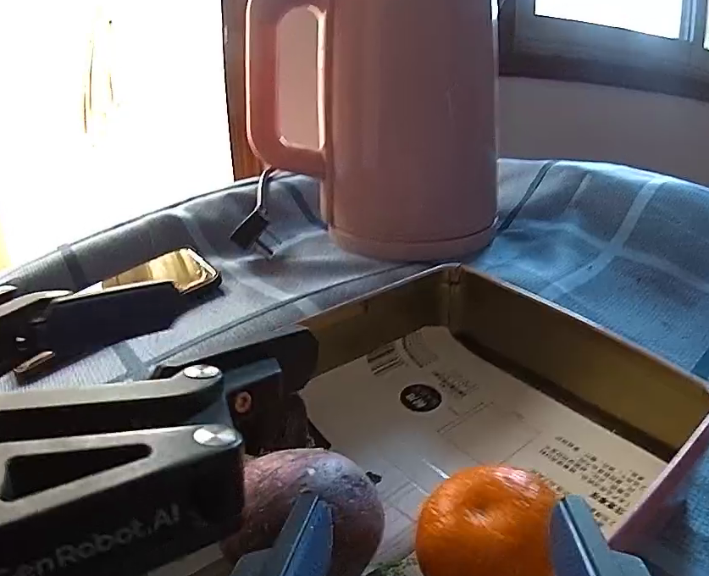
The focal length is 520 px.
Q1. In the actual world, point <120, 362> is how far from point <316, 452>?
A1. 183 mm or so.

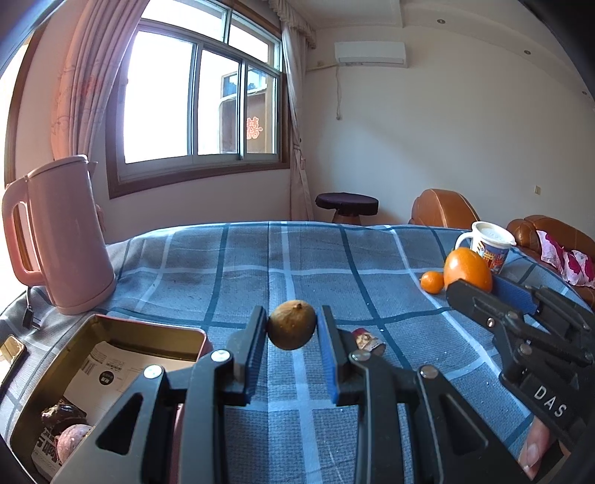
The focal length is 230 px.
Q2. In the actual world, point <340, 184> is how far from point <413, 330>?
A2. 2383 mm or so.

